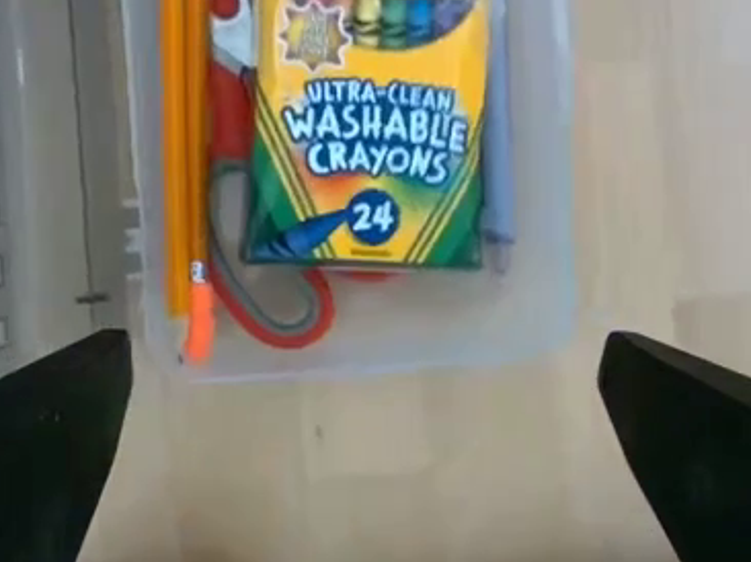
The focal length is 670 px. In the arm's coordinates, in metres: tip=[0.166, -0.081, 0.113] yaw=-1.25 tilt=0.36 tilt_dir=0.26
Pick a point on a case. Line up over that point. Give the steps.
Case: at (337, 343)
Spot straight below the gripper: (323, 315)
Gap right in the image ≈ 0.005 m
Gap up in the image ≈ -0.010 m
Image right, in the arm's axes = (cos(yaw), sin(yaw)) = (cos(-1.25), sin(-1.25)) = (0.315, -0.949)
Image up, in the arm's axes = (-sin(yaw), cos(yaw)) = (0.949, 0.315)
Move = gap right × image right + gap up × image up = 0.005 × (0.315, -0.949) + (-0.010) × (0.949, 0.315) = (-0.008, -0.008) m
New position = tip + move = (0.166, -0.081) + (-0.008, -0.008) = (0.158, -0.089) m
Length of the move = √((-0.008)² + (-0.008)²) = 0.011 m
Lined up before moving (within 0.02 m)? 0.011 < 0.02, so yes
